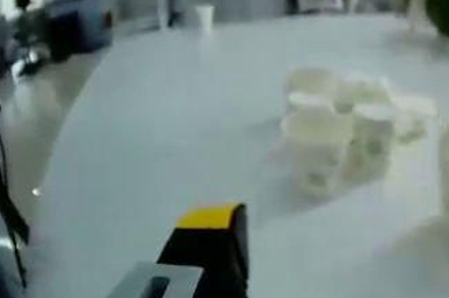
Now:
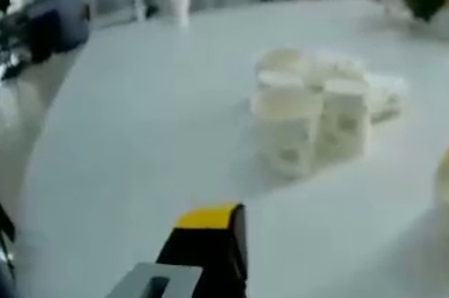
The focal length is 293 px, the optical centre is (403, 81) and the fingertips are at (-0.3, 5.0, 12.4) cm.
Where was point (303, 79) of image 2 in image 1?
[332, 101]
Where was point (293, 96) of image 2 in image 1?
[322, 119]
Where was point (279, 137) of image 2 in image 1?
[309, 161]
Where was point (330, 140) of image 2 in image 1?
[357, 163]
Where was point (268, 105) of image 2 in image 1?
[299, 128]
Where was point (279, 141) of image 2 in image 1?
[309, 165]
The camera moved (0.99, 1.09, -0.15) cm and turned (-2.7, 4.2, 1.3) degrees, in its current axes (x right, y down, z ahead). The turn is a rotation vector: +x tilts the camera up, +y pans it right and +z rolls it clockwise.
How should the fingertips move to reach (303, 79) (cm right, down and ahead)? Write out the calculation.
Match in image 1: (332, 101)
Lens distortion: small
With the camera's turn undone = (332, 101) rotated by (2.7, -4.2, -1.3) degrees = (309, 89)
Parallax in y = 89 - 79 = 10 px
Pixels from centre = 89 - 81 = 8 px
Depth = (focal length · move down - pixels from centre · move ahead) / parallax = (293 · 1.09 - 8 · (-0.15)) / 10 = (319.37 - (-1.2)) / 10 = 320.57 / 10 = 32.1 cm
Right of the camera ≈ -11.5 cm
Down from the camera ≈ -0.2 cm
From the fingertips = (right, down, depth) - fingertips = (-11.5, -0.2, 32.1) - (-0.3, 5.0, 12.4) = (-11.2, -5.2, 19.7) cm
Between the fingers? no
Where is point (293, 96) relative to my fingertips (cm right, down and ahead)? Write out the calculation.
Match in image 1: (322, 119)
Lens distortion: too large to triangulate
Estimated depth ≈ 29.8 cm
Right of the camera ≈ -11.8 cm
Down from the camera ≈ 1.6 cm
From the fingertips = (right, down, depth) - fingertips = (-11.8, 1.6, 29.8) - (-0.3, 5.0, 12.4) = (-11.5, -3.4, 17.4) cm
Between the fingers? no
